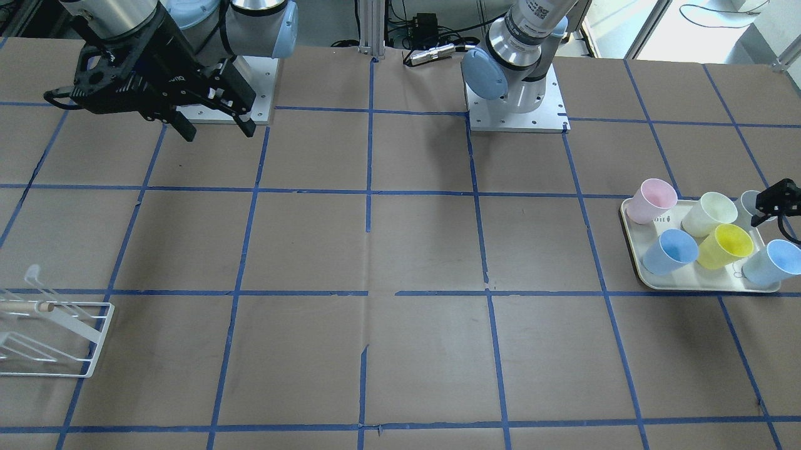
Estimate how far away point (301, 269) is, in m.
0.873
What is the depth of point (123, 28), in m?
0.413
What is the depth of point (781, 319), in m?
0.864
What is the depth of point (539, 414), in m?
0.757
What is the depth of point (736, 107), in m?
1.159
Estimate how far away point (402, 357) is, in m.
0.795
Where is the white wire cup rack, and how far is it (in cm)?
(43, 334), 78.1 cm
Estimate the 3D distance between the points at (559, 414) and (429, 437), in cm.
23.0
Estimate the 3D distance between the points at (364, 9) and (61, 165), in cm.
78.6
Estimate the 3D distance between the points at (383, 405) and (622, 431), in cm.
41.2
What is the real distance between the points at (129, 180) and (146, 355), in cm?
40.4
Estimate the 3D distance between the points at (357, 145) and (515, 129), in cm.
39.5
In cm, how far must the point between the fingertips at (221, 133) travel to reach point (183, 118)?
5.0
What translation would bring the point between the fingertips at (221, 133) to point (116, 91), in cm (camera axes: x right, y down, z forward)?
-2.5, 0.0, -17.6
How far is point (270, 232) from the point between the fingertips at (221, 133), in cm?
35.8
